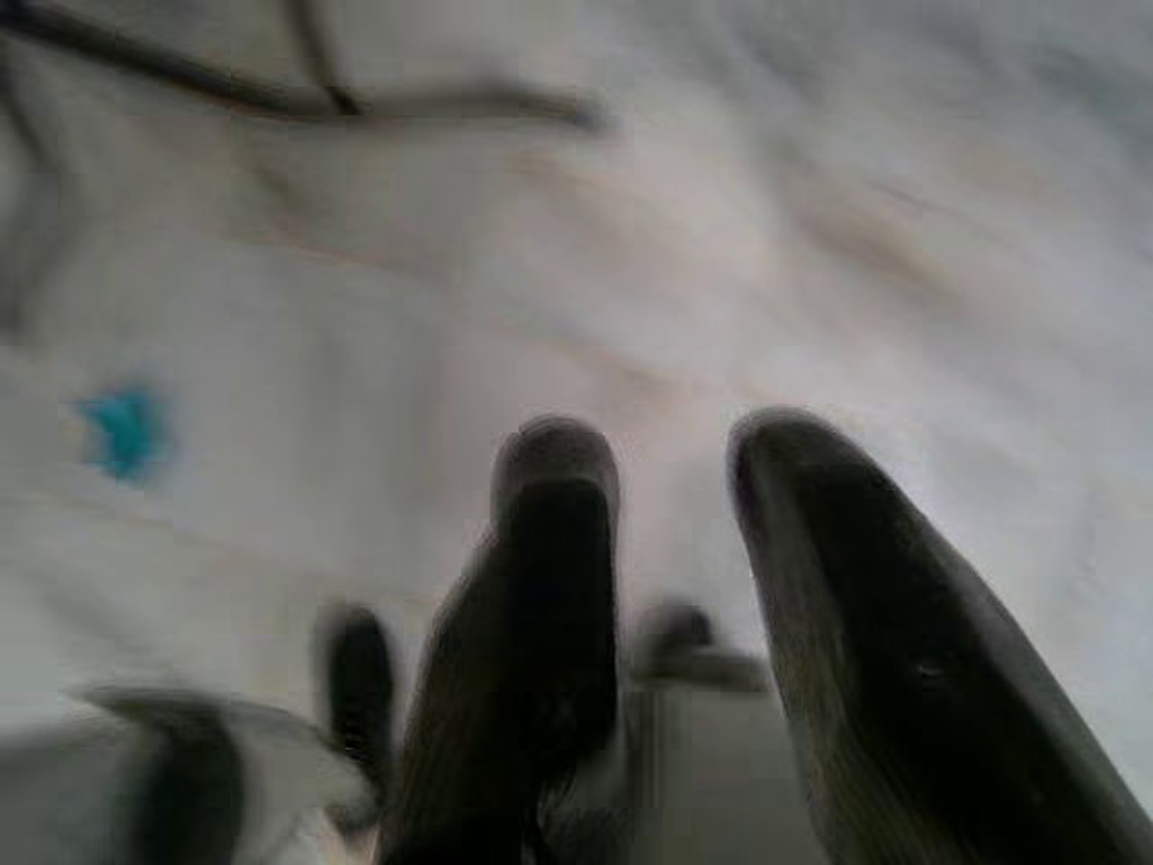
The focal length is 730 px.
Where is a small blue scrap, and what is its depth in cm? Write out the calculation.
Pixel: (127, 415)
Endpoints: (95, 441), (166, 428)
Span in the image = sqrt((166 - 95)**2 + (441 - 428)**2) = 72 px
Actual span ~ 7.2 cm
Distance = focal length * actual span / span in the image = 730 * 7.2 / 72 = 73.0 cm
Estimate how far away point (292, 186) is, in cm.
79.8
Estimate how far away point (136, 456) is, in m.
0.736
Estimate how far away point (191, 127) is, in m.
0.816
